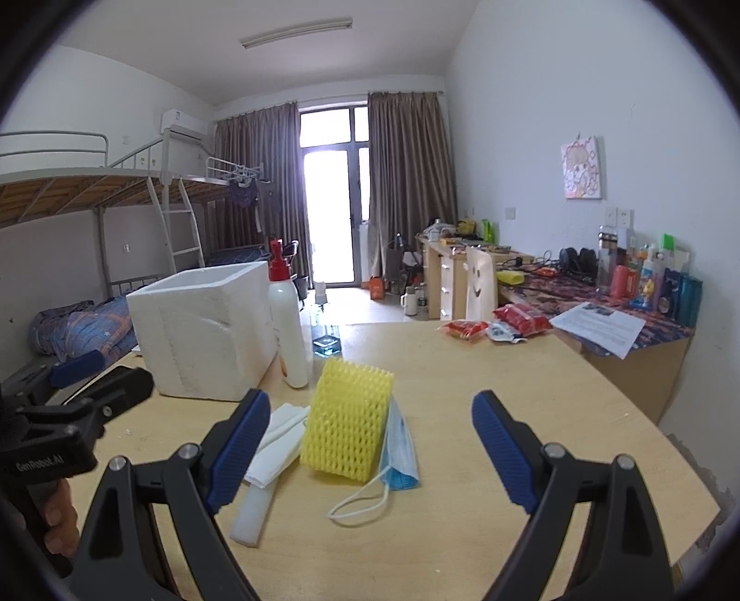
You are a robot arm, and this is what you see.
> Please tell me the depth of the lotion pump bottle at pixel <287, 324> as seen from the camera. Report lengths in centimeters.
34.6 cm
> Depth reading at the white foam strip at pixel <252, 513> (centimeters)?
17.6 cm
> What is the depth value of the cluttered desk at pixel <601, 301> (centimeters)?
66.8 cm
> Give me the range from the camera to the folded white tissue at pixel <278, 439>. Report lengths in centimeters.
26.6 cm
> Tell me how far into the scene the blue face mask at pixel <400, 453> sits, measured from the camera. Report lengths in centimeters.
22.5 cm
